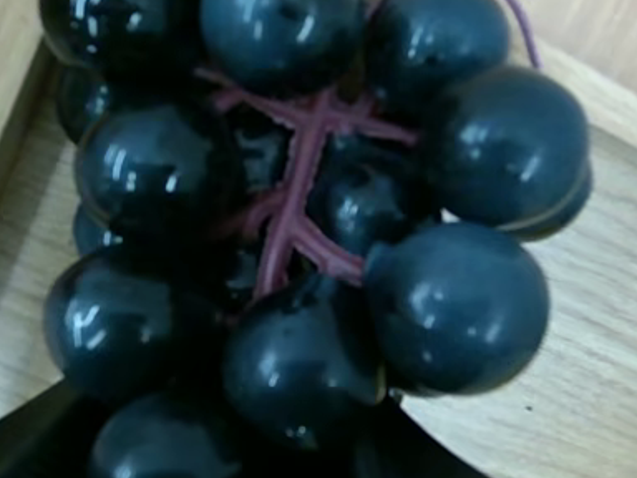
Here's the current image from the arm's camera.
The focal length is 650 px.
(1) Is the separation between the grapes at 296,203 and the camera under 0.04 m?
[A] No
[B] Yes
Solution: A
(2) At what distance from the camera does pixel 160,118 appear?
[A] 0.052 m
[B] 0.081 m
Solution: B
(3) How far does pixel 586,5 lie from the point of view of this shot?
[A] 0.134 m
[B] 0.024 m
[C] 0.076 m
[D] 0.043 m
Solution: A
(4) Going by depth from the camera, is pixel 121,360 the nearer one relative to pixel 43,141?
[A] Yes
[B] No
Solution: A
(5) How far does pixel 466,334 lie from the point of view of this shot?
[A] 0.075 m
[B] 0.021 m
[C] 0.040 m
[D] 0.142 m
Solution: A
